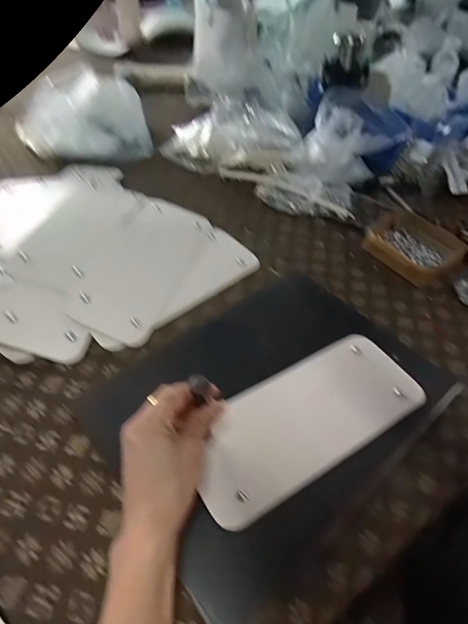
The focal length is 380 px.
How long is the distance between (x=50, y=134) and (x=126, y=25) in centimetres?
86.0

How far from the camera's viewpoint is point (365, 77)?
0.755 metres

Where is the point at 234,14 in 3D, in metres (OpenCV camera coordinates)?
(0.002, -0.773, 0.986)

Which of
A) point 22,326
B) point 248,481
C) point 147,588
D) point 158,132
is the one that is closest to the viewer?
point 147,588

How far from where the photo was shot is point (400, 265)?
63.0cm

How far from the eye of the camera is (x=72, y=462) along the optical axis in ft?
1.350

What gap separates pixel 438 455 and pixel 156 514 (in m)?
0.325

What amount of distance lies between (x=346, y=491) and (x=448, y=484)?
12.0 centimetres

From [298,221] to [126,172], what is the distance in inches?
15.42

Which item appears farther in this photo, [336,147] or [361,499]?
[336,147]

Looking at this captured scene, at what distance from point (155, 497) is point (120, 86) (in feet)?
2.979

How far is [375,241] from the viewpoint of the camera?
2.133ft

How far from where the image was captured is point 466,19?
1536 millimetres

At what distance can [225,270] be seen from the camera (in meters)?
0.606

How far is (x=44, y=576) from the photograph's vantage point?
342 millimetres

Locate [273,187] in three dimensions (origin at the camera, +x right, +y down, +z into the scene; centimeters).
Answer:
(7.9, -24.8, 75.4)

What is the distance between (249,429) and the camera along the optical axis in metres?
0.437

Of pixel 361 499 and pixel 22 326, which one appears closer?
pixel 361 499

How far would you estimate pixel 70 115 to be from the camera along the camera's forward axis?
2.730 feet

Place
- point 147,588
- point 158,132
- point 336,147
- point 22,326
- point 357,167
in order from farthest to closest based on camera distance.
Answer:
point 158,132 > point 357,167 > point 336,147 > point 22,326 > point 147,588

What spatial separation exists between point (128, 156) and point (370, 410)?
0.735m

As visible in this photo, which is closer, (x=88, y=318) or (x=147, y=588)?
(x=147, y=588)

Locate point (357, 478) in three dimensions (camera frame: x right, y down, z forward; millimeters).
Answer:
(135, 182, 413)
